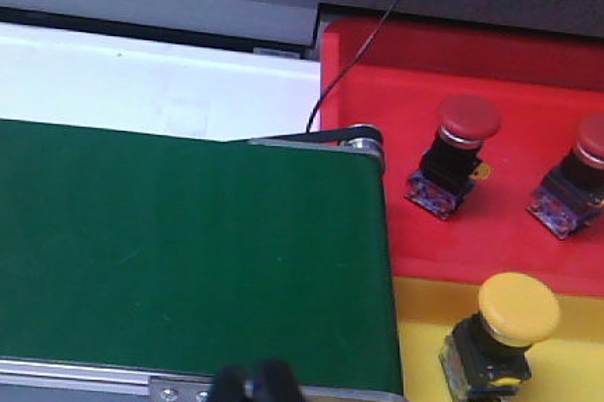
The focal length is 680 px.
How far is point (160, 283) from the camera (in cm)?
32.3
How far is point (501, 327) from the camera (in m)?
0.32
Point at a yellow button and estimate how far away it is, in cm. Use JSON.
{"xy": [518, 308], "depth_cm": 32.0}
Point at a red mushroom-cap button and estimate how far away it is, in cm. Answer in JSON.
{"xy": [468, 117], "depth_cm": 40.7}
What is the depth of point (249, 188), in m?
0.36
